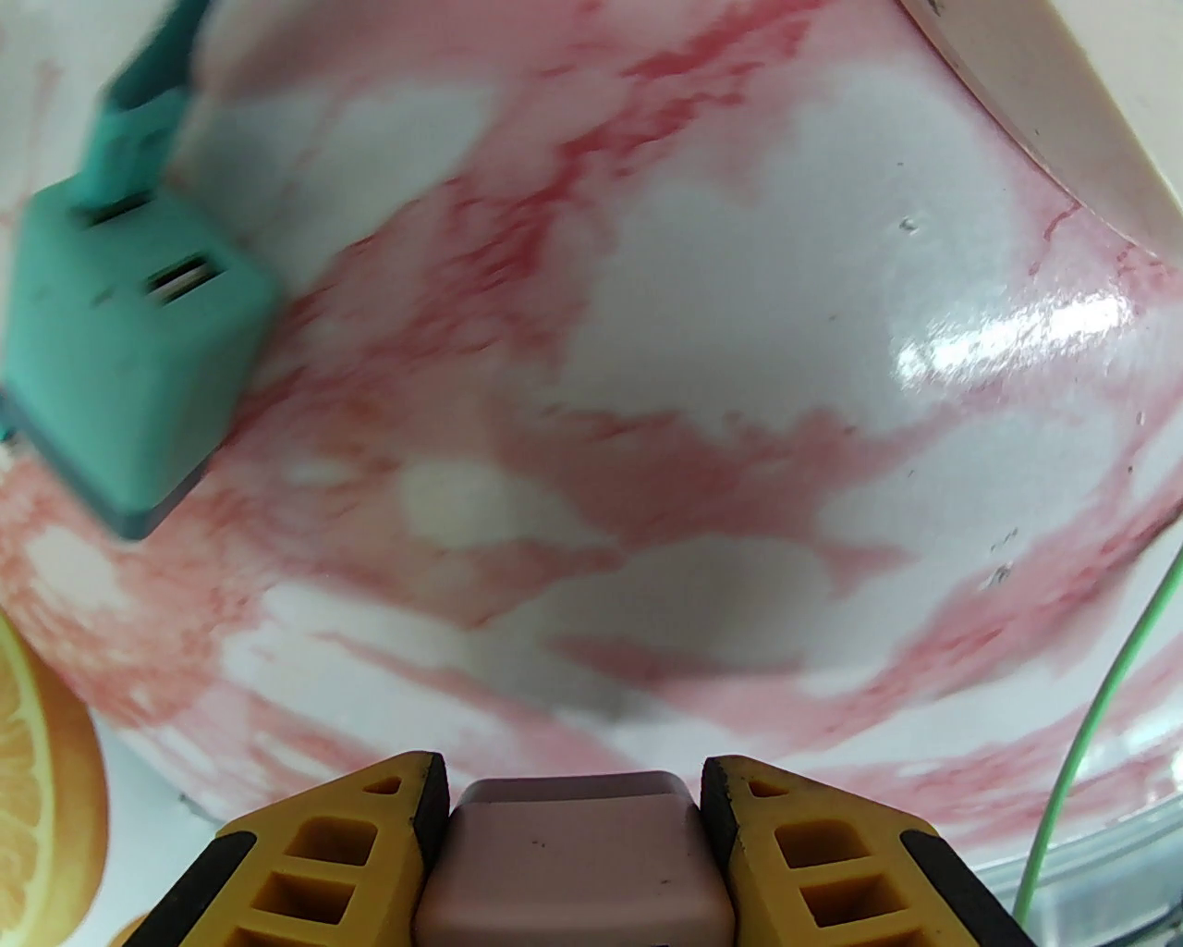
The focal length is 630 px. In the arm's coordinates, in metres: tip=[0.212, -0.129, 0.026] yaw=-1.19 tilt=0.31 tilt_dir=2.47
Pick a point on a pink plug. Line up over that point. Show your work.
Pink plug: at (573, 859)
Spot straight below the gripper: (572, 661)
Error right in the image ≈ 0.009 m
Error up in the image ≈ 0.014 m (measured in the arm's xy plane; from this camera angle, the point appears below the landing spot)
Image right, in the arm's axes = (cos(yaw), sin(yaw)) = (cos(-1.19), sin(-1.19)) = (0.372, -0.928)
Image up, in the arm's axes = (-sin(yaw), cos(yaw)) = (0.928, 0.372)
Move = error right × image right + error up × image up = 0.009 × (0.372, -0.928) + 0.014 × (0.928, 0.372) = (0.016, -0.003) m
Goal = tip + move = (0.212, -0.129) + (0.016, -0.003) = (0.228, -0.132) m
Length of the move = √(0.016² + (-0.003)²) = 0.016 m
Already lined up (within 0.02 m)? 0.016 < 0.02, so yes
